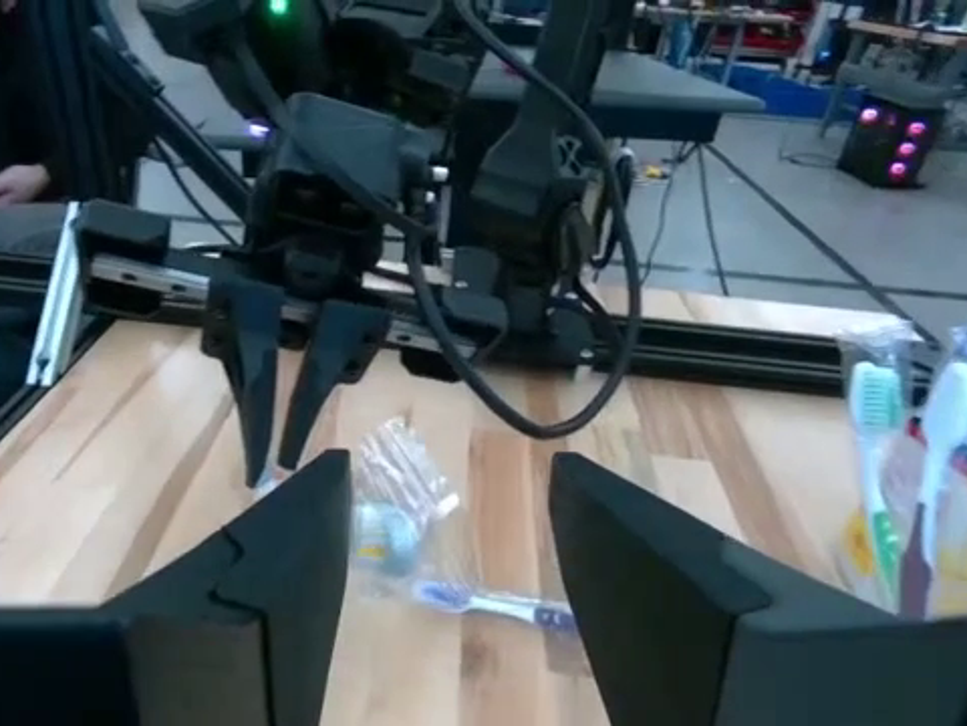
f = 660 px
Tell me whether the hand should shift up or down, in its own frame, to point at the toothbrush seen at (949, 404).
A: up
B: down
B
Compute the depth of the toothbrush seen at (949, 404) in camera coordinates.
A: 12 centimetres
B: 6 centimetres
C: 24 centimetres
C
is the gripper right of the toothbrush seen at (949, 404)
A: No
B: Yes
A
